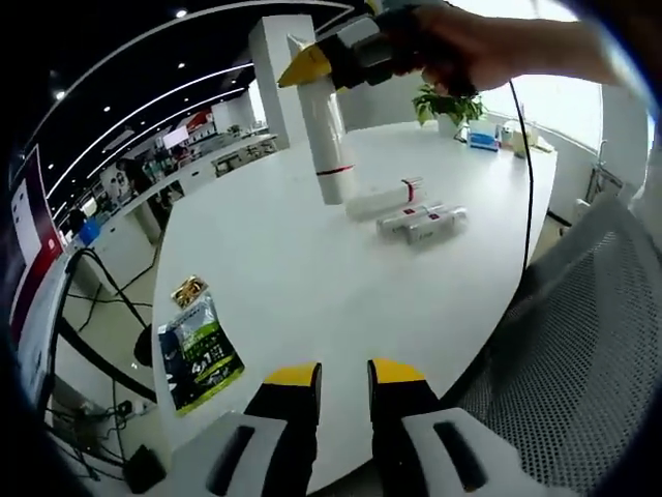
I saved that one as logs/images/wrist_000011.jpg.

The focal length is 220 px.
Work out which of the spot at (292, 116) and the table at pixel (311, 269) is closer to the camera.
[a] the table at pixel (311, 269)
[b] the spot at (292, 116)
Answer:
a
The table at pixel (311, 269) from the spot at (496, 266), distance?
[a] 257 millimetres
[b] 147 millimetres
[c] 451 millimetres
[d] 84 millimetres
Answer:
a
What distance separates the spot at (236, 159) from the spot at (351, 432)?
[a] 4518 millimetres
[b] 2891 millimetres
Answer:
a
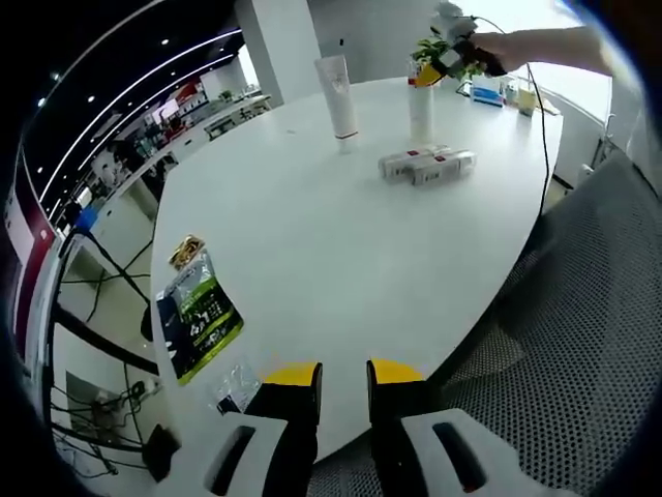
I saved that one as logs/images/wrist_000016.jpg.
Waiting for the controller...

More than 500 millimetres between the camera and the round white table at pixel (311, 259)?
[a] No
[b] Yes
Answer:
a
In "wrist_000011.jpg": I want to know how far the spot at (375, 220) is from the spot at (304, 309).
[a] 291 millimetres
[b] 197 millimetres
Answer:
b
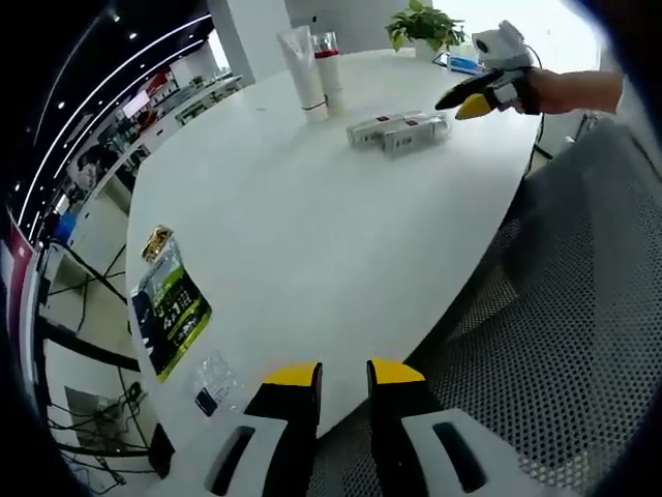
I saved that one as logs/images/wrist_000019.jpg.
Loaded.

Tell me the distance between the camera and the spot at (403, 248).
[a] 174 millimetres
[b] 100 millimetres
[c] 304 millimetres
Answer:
a
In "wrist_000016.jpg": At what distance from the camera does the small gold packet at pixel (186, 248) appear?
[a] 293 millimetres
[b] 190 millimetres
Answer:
a
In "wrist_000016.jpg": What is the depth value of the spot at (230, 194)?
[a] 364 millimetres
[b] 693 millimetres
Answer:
a
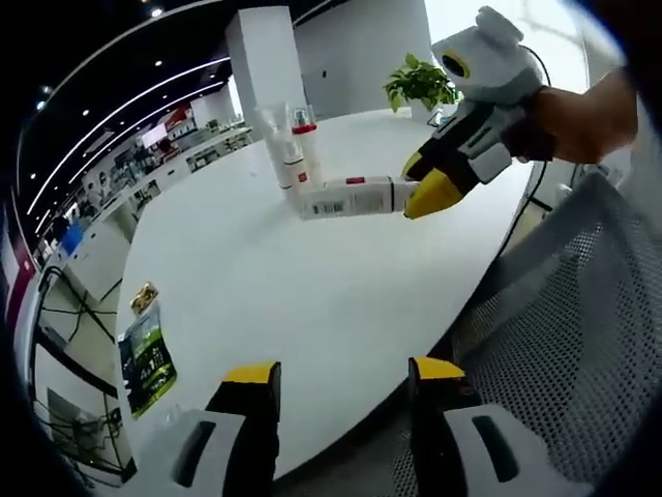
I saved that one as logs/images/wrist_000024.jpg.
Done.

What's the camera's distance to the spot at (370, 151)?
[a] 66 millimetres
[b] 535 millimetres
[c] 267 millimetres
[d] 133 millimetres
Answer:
b
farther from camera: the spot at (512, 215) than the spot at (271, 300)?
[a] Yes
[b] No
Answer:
a
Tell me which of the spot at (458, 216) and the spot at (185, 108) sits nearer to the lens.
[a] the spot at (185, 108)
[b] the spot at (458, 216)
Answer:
b
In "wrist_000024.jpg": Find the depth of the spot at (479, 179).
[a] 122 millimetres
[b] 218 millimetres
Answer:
a
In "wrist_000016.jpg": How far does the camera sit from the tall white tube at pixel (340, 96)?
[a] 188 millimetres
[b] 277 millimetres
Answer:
b
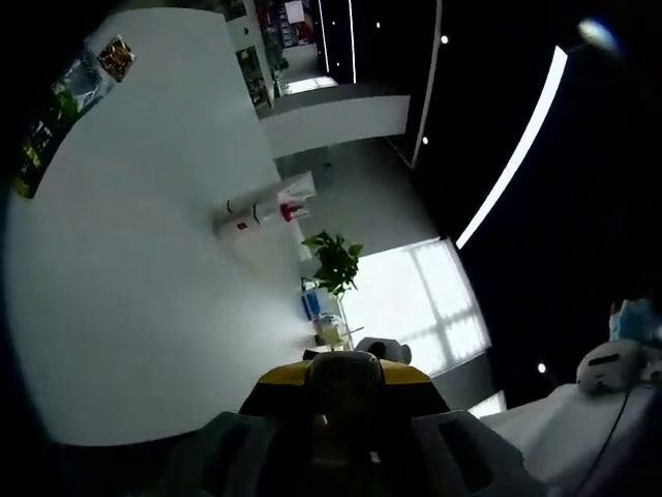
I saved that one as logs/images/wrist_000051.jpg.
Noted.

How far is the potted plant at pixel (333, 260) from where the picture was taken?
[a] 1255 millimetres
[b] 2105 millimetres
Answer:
a
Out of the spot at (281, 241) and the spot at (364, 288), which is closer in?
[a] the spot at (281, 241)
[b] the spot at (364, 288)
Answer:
a
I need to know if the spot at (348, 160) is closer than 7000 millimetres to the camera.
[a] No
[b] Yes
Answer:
b
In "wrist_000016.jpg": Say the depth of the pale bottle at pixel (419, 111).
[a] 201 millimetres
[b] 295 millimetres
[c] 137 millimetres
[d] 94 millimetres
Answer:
b
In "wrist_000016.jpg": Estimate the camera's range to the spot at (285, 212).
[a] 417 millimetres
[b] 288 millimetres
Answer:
b
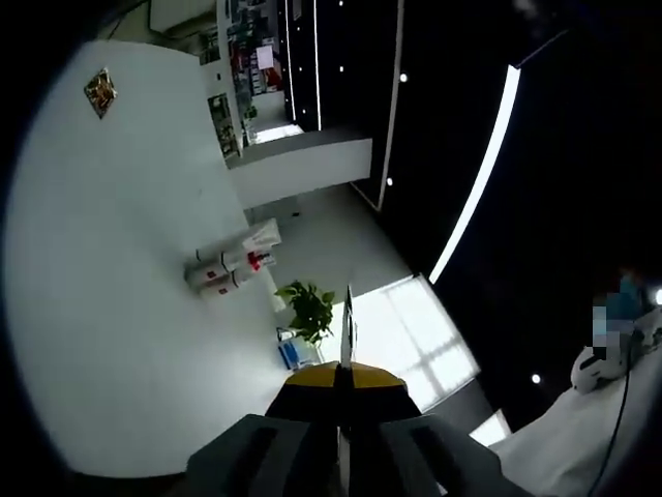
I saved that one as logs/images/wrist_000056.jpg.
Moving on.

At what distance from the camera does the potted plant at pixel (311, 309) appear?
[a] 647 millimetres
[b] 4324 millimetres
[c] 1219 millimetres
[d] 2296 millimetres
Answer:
c
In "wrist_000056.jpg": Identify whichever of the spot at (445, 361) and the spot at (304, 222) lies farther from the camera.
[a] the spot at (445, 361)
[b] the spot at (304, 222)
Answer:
b
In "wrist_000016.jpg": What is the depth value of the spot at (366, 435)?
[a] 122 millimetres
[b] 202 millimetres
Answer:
a
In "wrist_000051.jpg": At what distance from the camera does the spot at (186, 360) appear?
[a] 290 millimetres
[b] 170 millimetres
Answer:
b
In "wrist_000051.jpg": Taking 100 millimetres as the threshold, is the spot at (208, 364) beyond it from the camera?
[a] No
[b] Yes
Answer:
b
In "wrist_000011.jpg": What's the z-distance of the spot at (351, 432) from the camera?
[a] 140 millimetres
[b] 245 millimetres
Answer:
a
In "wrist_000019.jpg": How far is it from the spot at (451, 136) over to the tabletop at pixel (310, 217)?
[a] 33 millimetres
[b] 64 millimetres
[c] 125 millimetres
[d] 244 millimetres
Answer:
d
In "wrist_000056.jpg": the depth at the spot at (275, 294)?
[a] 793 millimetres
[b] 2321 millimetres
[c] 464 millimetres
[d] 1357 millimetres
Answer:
d
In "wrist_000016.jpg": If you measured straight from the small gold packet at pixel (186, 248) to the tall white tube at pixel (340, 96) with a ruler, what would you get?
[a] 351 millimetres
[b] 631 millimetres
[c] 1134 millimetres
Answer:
a
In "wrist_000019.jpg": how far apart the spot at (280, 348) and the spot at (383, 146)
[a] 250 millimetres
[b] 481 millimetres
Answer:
a
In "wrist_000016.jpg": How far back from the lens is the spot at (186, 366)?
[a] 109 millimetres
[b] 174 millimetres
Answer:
b
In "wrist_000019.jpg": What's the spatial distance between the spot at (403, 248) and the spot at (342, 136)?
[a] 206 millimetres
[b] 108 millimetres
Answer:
a
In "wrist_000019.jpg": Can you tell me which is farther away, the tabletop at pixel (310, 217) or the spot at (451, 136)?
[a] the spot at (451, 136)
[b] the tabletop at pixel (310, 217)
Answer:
a
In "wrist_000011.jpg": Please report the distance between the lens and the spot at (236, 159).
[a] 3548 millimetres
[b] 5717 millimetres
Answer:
a
